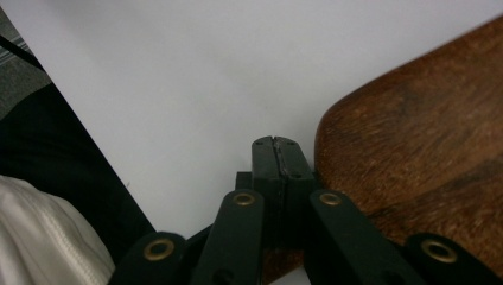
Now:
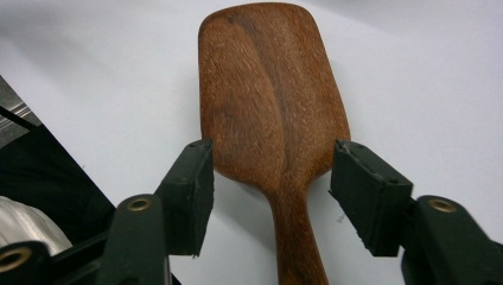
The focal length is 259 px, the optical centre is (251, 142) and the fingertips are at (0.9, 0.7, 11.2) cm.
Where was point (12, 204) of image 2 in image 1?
[36, 200]
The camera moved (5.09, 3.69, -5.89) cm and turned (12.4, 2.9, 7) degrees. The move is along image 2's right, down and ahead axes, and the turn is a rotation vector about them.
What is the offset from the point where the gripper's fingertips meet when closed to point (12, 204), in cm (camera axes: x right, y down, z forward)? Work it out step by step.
Match in image 1: (36, 200)
Lens distortion: small
Corrected for the turn = (36, 200) rotated by (-12.4, -2.9, -7) degrees = (5, 299)
Shift in y = 299 - 204 = 95 px
Pixels from centre = 299 - 142 = 157 px
Depth = (focal length · move down - pixels from centre · move ahead) / shift = (259 · 3.69 - 157 · (-5.89)) / 95 = (955.71 - (-924.73)) / 95 = 1880.44 / 95 = 19.8 cm
Right of the camera = (x - centre x) · depth / focal length = (12 - 251) · 19.8 / 259 = -18.3 cm
Down from the camera = (y - centre y) · depth / focal length = (204 - 142) · 19.8 / 259 = 4.7 cm
Offset = (right, down, depth) - fingertips = (-18.3, 4.7, 19.8) - (0.9, 0.7, 11.2) = (-19.2, 4.0, 8.6) cm
Between the fingers? no
